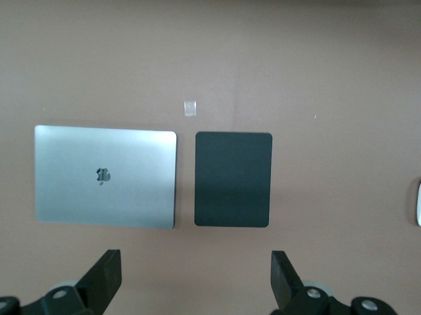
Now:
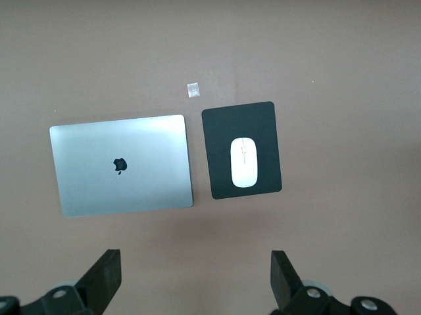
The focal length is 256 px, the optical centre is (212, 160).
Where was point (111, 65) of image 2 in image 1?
[109, 71]
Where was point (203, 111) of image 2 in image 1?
[198, 133]
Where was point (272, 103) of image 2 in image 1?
[270, 135]
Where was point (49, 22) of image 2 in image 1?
[52, 18]
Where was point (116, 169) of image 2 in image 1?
[98, 179]
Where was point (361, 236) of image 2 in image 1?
[345, 286]
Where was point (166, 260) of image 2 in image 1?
[137, 281]
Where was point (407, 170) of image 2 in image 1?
[403, 225]
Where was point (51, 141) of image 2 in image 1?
[35, 140]
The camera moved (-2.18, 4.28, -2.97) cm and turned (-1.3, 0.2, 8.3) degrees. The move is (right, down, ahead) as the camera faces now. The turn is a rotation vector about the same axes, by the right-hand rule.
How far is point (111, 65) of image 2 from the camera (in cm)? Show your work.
Match in image 1: (109, 71)
Lens distortion: small
With the camera's turn undone = (109, 71) rotated by (1.3, -0.2, -8.3) degrees = (95, 80)
Parallax in x = 95 - 111 = -16 px
Pixels from centre = 95 - 212 = -117 px
Depth = (focal length · move right - pixels from centre · move ahead) / parallax = (256 · (-2.18) - (-117) · (-2.97)) / (-16) = (-558.08 - 347.49) / (-16) = -905.57 / (-16) = 56.6 cm
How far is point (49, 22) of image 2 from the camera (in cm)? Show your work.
Match in image 1: (52, 18)
Lens distortion: small
With the camera's turn undone = (52, 18) rotated by (1.3, -0.2, -8.3) degrees = (29, 35)
Parallax in x = 29 - 49 = -20 px
Pixels from centre = 29 - 212 = -183 px
Depth = (focal length · move right - pixels from centre · move ahead) / parallax = (256 · (-2.18) - (-183) · (-2.97)) / (-20) = (-558.08 - 543.51) / (-20) = -1101.59 / (-20) = 55.1 cm
